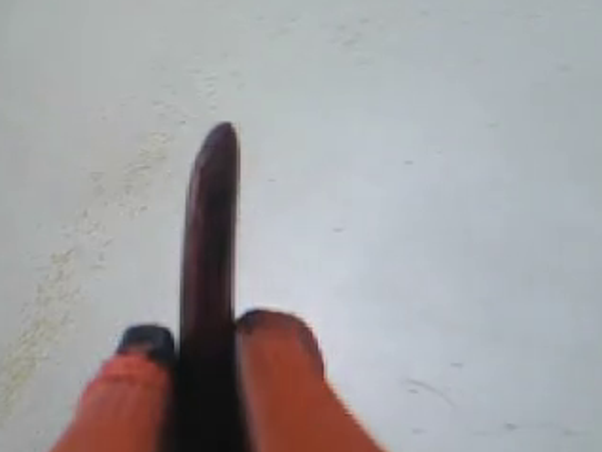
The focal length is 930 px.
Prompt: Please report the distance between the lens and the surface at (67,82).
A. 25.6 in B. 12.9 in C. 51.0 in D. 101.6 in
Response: A

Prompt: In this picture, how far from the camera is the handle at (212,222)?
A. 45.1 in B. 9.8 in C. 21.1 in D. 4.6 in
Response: D

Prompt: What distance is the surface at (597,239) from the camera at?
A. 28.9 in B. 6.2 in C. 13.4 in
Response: C

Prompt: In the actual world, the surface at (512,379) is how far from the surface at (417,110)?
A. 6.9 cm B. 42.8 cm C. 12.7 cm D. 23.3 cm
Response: C

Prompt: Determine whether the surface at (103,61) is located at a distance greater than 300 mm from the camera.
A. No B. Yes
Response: B

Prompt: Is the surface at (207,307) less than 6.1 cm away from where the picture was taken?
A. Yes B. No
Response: B

